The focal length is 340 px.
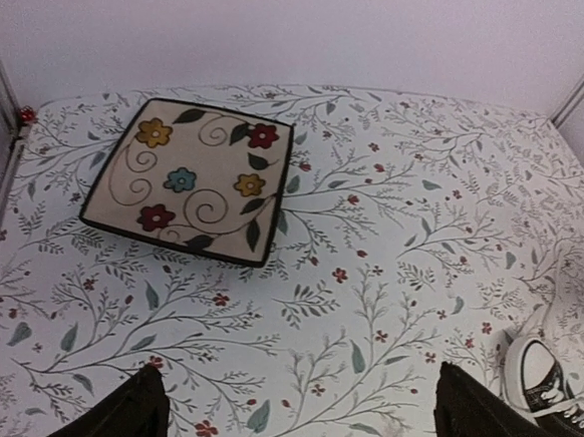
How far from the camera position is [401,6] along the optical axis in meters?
0.426

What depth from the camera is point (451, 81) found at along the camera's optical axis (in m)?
0.574

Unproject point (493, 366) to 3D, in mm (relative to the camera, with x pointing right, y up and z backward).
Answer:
(235, -175, -329)

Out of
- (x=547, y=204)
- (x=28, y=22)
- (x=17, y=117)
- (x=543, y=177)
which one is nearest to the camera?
(x=28, y=22)

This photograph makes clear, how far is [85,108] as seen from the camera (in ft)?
1.394

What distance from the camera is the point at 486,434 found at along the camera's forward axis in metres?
0.061

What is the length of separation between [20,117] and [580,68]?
1.154 m

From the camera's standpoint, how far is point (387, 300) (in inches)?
13.98

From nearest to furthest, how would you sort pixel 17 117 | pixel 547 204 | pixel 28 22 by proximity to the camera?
pixel 28 22, pixel 17 117, pixel 547 204

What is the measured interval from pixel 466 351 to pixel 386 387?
0.361ft

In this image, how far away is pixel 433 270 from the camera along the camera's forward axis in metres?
0.386

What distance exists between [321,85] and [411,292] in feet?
1.185

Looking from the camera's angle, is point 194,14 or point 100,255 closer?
point 100,255

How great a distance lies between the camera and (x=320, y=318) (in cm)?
33.2

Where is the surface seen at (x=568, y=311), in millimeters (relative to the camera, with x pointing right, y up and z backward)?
(417, -143, -388)

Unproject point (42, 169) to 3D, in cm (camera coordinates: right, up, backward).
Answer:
(-32.3, 6.2, -35.9)

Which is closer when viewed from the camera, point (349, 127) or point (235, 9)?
point (235, 9)

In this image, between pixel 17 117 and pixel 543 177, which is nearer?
pixel 17 117

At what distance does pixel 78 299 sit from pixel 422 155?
493 millimetres

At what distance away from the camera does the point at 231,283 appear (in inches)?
13.21

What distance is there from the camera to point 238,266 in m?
0.346

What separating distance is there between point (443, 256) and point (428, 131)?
235mm

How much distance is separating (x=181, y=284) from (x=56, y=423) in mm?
192
